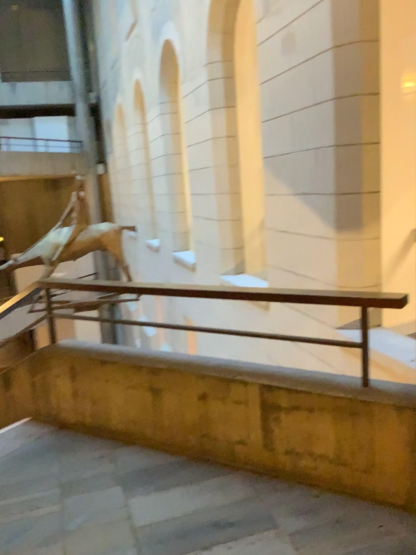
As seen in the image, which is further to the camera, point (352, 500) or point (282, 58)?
point (282, 58)

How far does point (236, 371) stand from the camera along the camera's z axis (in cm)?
288

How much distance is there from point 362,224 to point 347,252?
0.27 m

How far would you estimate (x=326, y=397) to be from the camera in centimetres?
259

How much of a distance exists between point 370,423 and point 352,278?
2.41 metres

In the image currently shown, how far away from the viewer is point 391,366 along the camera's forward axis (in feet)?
12.5

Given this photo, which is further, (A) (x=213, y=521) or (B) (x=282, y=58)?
(B) (x=282, y=58)

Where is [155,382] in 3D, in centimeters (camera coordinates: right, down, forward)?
(-30, 60, 315)

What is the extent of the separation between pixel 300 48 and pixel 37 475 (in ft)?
13.0

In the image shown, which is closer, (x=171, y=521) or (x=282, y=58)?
(x=171, y=521)

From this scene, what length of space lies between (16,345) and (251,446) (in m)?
2.03

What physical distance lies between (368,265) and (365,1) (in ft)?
6.91

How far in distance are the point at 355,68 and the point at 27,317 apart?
321 centimetres

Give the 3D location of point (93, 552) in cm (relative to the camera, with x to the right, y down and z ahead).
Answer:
(-48, 115, 228)

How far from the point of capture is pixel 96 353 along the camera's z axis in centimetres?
339

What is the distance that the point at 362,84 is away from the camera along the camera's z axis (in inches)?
176

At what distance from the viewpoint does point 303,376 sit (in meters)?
2.70

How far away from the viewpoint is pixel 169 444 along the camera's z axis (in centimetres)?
314

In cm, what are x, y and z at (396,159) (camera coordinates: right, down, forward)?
(163, -102, 476)

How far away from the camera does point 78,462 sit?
3.08m

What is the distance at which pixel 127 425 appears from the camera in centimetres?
331
